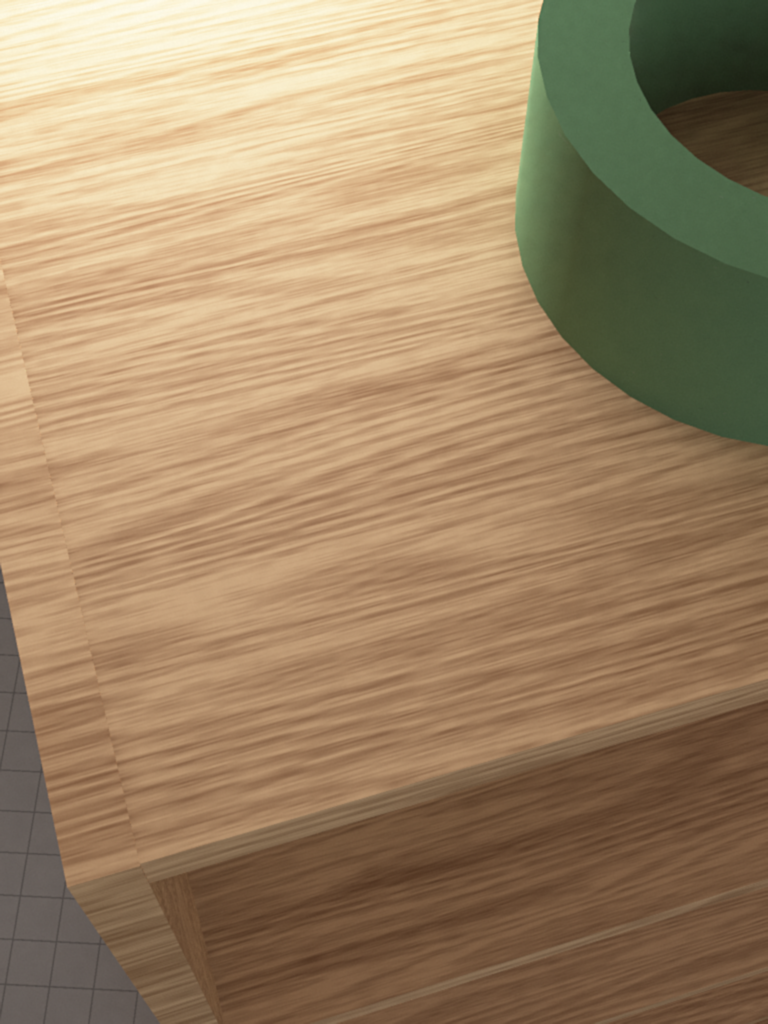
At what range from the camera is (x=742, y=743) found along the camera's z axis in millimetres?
449

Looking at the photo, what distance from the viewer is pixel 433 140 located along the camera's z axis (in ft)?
1.055

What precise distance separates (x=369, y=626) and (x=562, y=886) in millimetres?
191

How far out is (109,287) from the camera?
0.302 m

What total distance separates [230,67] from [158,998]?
206 millimetres

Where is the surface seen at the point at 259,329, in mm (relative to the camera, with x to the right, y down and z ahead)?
(-25, -36, 297)

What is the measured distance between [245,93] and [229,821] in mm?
164

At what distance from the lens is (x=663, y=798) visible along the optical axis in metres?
0.441

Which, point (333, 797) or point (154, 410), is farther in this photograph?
point (154, 410)

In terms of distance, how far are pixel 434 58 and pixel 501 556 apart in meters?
0.125

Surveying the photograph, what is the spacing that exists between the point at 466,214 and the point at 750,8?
0.072m

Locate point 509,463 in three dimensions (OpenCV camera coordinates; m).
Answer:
(0.024, -0.009, 0.283)

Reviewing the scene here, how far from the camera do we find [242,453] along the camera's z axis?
0.283 meters

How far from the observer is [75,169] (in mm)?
317

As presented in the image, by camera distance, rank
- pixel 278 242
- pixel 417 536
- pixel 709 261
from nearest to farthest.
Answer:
pixel 709 261
pixel 417 536
pixel 278 242

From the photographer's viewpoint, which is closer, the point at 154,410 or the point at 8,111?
the point at 154,410

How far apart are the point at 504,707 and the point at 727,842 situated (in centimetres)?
20.2

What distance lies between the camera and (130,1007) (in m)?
0.953

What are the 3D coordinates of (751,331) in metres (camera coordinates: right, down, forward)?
(0.063, -0.031, 0.257)

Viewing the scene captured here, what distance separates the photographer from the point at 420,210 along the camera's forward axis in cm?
31.2

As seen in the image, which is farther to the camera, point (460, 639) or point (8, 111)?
point (8, 111)

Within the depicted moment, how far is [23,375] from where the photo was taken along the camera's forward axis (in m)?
0.291

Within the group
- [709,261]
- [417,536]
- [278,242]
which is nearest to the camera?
[709,261]
